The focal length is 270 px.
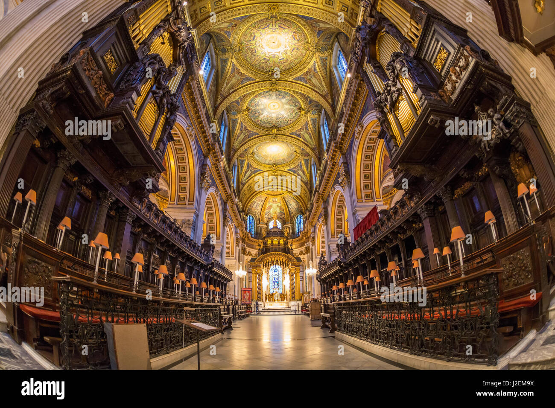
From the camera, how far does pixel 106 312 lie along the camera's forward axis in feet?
11.0

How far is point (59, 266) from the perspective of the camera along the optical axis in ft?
16.6

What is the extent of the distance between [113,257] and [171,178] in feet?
26.6

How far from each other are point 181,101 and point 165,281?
880 cm

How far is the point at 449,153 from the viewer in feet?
22.9

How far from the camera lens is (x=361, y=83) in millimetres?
13414

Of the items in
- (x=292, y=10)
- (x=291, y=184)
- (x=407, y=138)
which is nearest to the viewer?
(x=407, y=138)

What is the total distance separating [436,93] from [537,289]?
4.75m

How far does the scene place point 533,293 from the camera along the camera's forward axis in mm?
3414

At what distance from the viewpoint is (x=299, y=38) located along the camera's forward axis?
16766 millimetres

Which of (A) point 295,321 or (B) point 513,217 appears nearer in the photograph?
(B) point 513,217

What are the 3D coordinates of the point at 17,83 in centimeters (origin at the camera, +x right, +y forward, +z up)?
(-472, 488, 219)

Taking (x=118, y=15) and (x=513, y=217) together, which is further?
(x=118, y=15)

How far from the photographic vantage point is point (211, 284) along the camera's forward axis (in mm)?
18109

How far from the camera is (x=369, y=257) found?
520 inches

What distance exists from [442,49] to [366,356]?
23.0 ft

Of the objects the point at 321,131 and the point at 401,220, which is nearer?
the point at 401,220

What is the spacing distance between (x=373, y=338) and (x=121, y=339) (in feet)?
14.6

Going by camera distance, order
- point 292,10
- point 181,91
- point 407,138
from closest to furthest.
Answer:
1. point 407,138
2. point 181,91
3. point 292,10

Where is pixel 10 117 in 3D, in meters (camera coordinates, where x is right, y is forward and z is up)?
(-4.67, 4.70, 1.51)

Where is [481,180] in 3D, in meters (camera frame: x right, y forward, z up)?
(4.88, 6.44, 0.56)

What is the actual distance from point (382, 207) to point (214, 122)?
1209cm

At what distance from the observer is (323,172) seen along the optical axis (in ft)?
74.5
